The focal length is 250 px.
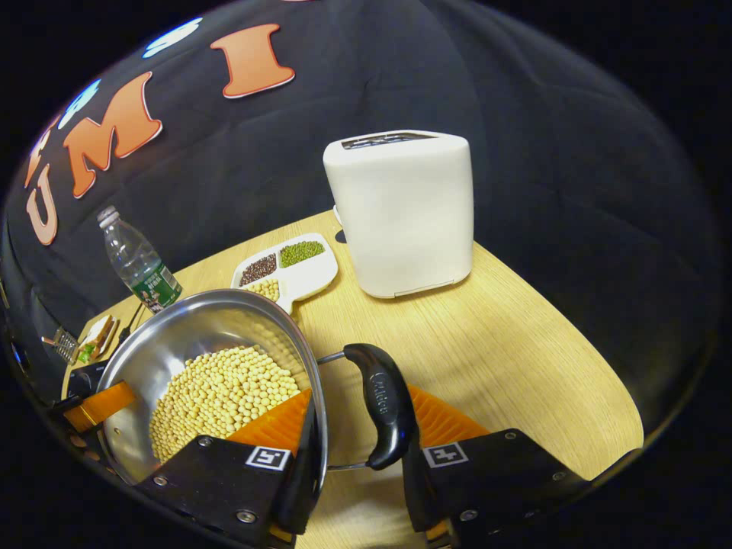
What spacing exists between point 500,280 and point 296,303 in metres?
0.241

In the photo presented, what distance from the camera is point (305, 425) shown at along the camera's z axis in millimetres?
89

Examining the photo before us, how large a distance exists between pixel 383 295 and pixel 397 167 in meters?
0.139

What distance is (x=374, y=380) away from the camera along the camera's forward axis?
11.2 centimetres

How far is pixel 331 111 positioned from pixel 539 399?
678 millimetres

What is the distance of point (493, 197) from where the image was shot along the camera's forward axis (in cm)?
59.3

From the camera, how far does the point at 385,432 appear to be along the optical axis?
0.085 metres

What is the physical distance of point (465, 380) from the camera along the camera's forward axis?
0.165m

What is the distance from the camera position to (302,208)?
587 millimetres

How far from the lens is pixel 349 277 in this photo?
306 mm

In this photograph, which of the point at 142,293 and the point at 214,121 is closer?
the point at 142,293

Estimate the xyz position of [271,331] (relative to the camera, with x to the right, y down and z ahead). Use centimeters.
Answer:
(-8.0, 5.5, 19.2)

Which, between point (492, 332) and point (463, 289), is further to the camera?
point (463, 289)

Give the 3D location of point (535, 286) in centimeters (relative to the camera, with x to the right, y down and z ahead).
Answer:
(50.6, 3.6, 59.9)

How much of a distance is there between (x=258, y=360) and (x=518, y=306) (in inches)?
10.38

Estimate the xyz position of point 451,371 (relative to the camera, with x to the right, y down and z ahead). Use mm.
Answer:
(70, 88, 175)

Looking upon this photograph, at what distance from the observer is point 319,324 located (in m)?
0.252

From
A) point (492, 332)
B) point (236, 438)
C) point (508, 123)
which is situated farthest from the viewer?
point (508, 123)

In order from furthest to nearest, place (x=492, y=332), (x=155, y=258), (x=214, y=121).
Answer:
(x=214, y=121) → (x=155, y=258) → (x=492, y=332)

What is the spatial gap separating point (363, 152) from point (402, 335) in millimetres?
180

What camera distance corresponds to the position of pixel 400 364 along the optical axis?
0.632 ft

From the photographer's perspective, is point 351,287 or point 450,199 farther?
point 351,287

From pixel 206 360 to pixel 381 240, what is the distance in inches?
9.47
